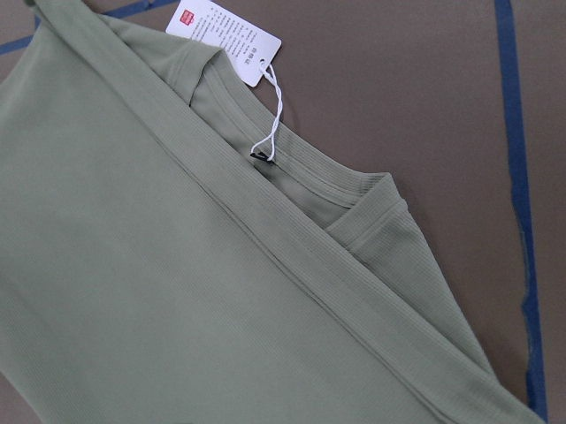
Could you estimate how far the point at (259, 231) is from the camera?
30.6 centimeters

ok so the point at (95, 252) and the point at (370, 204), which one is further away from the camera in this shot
The point at (95, 252)

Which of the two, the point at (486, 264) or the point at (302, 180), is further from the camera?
The point at (302, 180)

